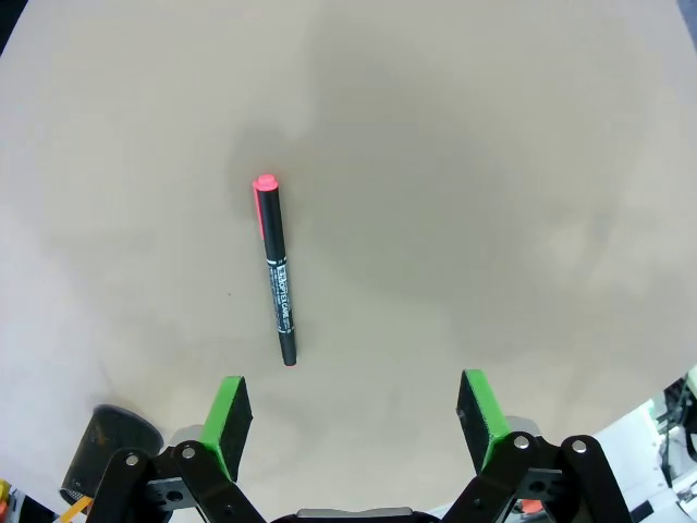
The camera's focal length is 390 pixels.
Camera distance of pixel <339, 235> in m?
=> ~0.216 metres
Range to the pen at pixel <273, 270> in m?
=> ~0.217 metres
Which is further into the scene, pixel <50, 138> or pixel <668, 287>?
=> pixel <668, 287>
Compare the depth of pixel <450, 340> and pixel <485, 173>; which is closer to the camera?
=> pixel <485, 173>
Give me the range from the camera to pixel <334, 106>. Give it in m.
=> ~0.176 metres
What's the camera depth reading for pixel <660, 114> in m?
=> ~0.166 metres
